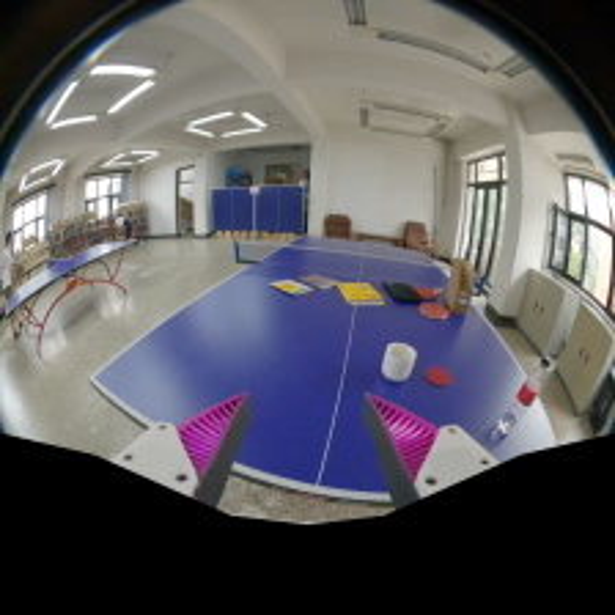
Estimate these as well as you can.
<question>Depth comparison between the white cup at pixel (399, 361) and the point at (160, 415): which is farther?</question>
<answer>white cup at pixel (399, 361)</answer>
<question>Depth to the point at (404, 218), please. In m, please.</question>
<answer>6.011</answer>
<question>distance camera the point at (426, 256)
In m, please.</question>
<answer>2.480</answer>
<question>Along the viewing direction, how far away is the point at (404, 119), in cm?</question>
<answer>397.4</answer>
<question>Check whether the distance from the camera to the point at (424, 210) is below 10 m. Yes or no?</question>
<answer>yes</answer>
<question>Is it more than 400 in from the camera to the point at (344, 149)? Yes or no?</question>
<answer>no</answer>
